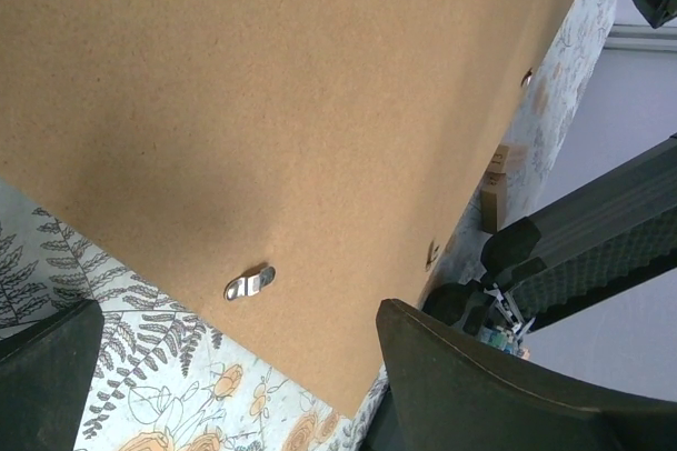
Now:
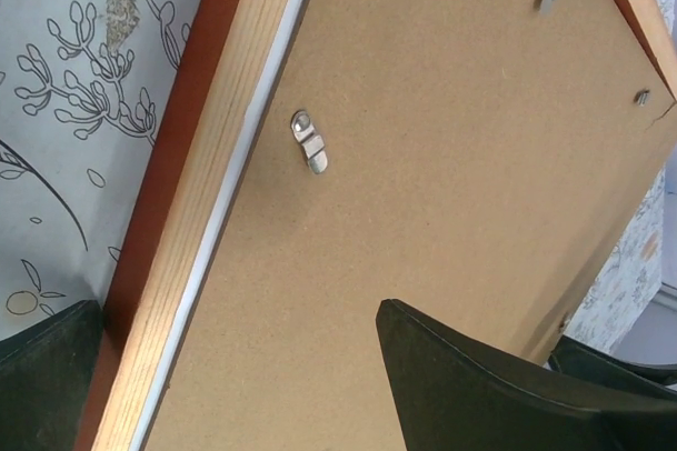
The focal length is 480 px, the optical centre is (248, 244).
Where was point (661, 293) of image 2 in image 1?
[615, 35]
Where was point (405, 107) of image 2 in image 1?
out of view
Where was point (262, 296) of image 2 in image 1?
out of view
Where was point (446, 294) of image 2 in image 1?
out of view
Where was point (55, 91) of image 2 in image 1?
out of view
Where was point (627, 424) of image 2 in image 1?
on the gripper
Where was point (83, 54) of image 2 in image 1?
out of view
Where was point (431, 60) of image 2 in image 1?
out of view
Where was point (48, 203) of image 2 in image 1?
out of view
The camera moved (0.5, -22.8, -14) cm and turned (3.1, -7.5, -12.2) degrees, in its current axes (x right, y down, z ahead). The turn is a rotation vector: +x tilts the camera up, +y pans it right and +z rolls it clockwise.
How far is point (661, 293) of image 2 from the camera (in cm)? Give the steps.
Same point in image 1: (615, 35)
Lens distortion: too large to triangulate
Depth by eye ≈ 78.4 cm
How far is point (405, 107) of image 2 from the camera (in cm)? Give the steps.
Same point in image 1: out of view, so can't triangulate
Depth by eye ≈ 18.3 cm
